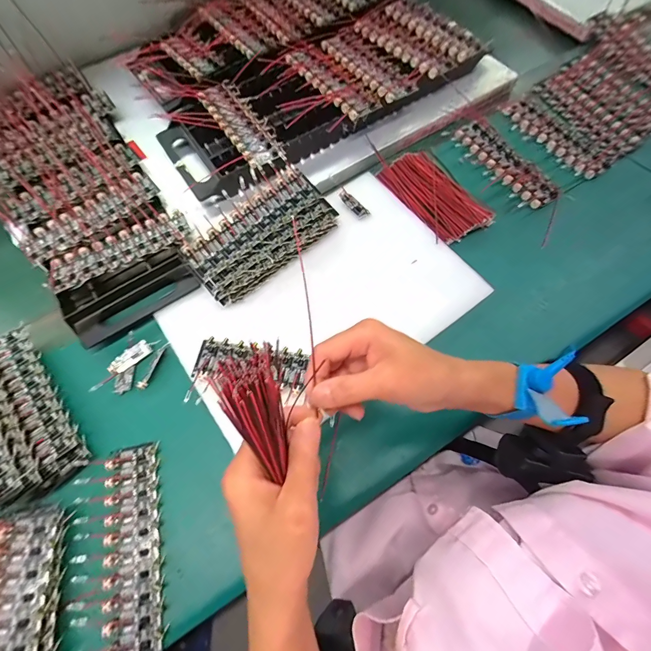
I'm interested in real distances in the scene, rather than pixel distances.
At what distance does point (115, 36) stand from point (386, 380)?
2.239ft

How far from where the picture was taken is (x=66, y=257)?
0.38 m

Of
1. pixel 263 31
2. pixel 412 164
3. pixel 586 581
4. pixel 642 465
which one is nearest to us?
pixel 586 581

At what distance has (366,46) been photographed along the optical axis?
0.47 meters

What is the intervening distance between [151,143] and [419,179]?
0.36 meters

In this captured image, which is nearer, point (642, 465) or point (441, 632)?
point (441, 632)

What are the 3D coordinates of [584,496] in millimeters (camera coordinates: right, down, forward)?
(173, 115, 227)

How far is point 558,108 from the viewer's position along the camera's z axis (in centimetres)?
48.8

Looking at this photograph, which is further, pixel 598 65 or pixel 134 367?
pixel 598 65

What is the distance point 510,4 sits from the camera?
61.0 cm

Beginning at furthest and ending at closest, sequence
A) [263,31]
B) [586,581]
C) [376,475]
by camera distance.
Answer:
[263,31] > [376,475] > [586,581]

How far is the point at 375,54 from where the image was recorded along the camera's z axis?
46.2 cm

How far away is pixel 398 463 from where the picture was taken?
352mm

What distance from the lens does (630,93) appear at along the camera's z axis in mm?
500

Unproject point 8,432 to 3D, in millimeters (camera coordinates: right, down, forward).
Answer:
(-290, 98, 310)

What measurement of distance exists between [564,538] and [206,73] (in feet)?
2.06

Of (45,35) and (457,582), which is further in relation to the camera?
(45,35)

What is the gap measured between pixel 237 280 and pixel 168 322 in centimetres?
9.2

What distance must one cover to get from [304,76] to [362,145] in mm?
120

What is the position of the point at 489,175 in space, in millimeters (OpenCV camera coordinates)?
(210, -192, 436)

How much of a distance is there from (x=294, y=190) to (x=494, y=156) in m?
0.28

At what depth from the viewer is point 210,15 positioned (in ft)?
1.68

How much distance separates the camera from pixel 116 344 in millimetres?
370
